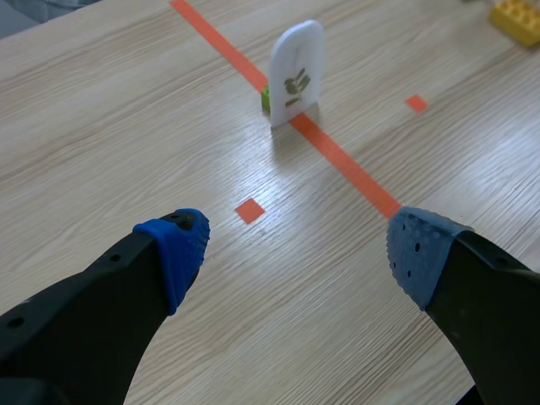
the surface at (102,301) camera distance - 0.078 m
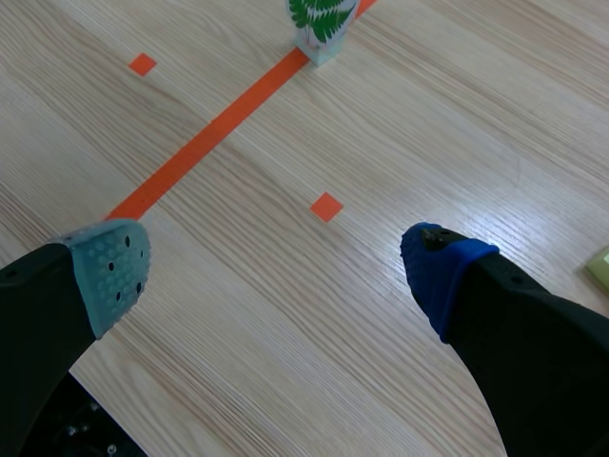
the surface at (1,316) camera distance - 0.070 m
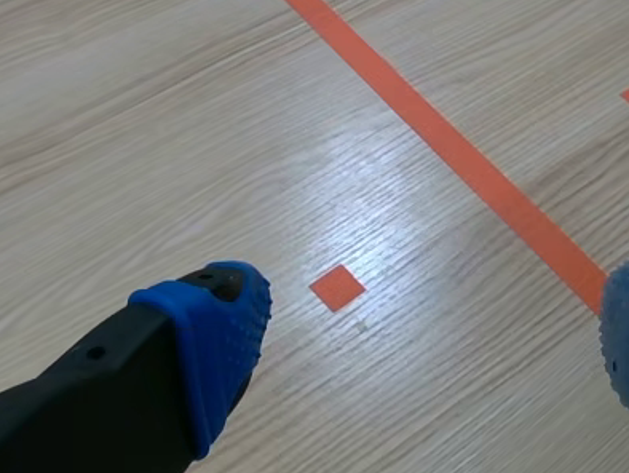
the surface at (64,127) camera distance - 0.373 m
